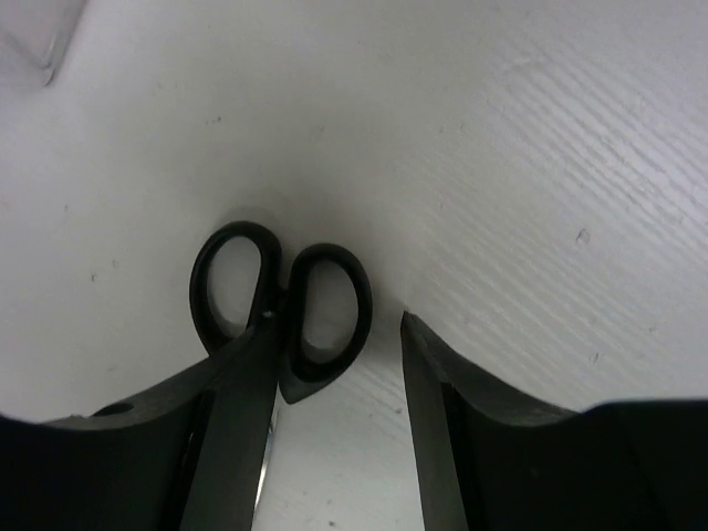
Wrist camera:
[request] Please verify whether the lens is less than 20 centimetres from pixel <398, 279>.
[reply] yes
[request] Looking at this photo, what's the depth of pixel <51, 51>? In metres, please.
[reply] 0.145 metres
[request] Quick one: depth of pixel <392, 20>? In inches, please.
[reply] 5.0 inches
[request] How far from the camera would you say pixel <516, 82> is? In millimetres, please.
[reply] 127 millimetres
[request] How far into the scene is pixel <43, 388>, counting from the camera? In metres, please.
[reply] 0.185 metres
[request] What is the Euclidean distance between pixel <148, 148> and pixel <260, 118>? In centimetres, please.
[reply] 4.2 centimetres
